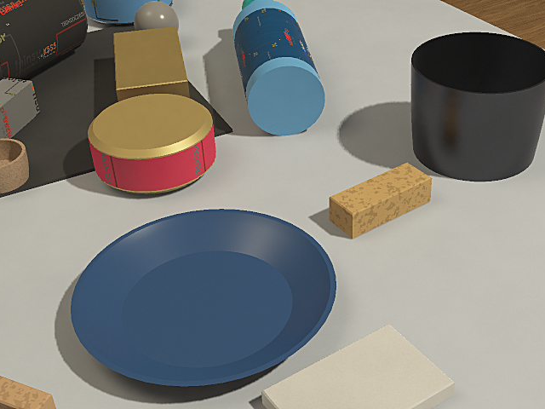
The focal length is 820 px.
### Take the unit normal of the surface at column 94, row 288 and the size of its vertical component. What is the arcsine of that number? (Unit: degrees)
57

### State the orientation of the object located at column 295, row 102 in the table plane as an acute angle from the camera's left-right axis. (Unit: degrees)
83

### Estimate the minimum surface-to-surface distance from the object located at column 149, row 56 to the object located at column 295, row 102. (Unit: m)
0.041

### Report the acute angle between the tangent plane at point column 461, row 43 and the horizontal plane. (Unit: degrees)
89

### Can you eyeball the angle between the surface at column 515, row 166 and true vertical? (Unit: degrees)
6

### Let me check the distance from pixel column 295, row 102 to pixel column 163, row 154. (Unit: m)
0.115

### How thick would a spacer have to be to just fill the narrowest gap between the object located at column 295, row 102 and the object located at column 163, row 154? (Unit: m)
0.030

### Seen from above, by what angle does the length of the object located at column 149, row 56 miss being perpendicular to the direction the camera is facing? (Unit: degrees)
80

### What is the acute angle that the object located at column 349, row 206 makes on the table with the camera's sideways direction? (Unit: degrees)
34

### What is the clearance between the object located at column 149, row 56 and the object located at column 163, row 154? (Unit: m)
0.021

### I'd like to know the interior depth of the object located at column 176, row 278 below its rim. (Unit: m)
0.014

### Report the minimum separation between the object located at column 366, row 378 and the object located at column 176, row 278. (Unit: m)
0.008

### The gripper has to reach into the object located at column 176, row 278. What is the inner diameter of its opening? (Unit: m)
0.139

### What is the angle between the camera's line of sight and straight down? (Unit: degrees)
55

